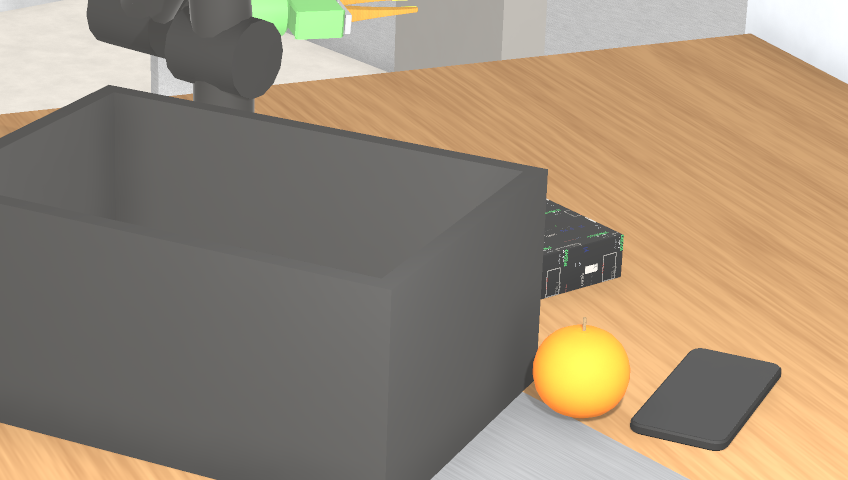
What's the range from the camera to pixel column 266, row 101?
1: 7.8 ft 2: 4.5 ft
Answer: 1: 7.8 ft
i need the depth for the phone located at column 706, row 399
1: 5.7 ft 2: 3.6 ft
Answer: 1: 5.7 ft
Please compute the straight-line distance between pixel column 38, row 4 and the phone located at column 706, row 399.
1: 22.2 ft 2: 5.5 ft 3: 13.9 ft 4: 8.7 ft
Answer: 3: 13.9 ft
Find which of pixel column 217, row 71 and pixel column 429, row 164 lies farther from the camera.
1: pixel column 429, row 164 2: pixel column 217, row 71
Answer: 2: pixel column 217, row 71
